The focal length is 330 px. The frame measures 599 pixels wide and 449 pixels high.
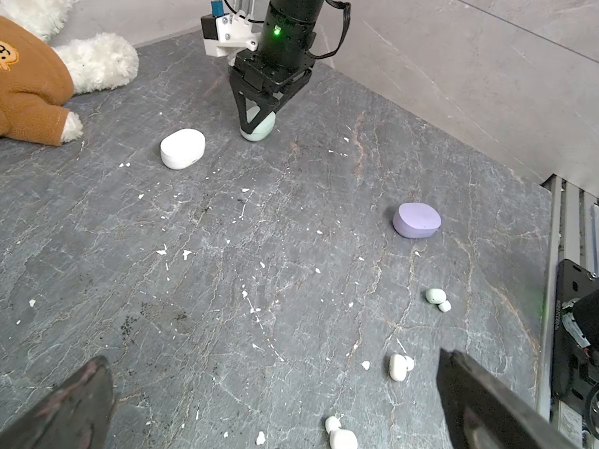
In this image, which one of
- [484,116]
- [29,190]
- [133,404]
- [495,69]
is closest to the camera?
[133,404]

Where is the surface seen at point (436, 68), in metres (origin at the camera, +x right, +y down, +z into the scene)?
(0.263, -0.284, 0.634)

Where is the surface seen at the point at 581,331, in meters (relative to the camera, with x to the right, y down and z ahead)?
(0.310, 0.108, 0.402)

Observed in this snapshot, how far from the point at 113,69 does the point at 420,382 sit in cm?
50.8

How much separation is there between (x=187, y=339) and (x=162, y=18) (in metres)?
0.574

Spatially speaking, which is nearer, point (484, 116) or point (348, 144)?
point (348, 144)

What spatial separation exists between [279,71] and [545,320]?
417 millimetres

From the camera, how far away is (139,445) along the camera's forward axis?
0.826 feet

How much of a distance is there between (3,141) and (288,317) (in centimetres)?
38.0

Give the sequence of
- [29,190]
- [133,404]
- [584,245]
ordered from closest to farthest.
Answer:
[133,404]
[29,190]
[584,245]

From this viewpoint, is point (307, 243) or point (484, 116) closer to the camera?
point (307, 243)

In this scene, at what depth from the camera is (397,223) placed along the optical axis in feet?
1.432

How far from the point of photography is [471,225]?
0.492 meters

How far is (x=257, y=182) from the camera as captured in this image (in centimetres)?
43.4

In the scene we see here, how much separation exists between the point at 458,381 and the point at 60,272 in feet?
1.104

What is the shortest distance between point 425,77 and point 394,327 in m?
0.495

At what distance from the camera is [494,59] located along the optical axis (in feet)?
1.898

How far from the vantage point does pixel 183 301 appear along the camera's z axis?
1.046 feet

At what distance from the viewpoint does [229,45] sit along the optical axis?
41.1 cm

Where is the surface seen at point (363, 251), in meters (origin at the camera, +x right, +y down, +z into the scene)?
(0.075, 0.027, 0.413)

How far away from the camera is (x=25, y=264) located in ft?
0.975

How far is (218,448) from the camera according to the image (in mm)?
264

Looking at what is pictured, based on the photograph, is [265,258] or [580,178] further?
[580,178]
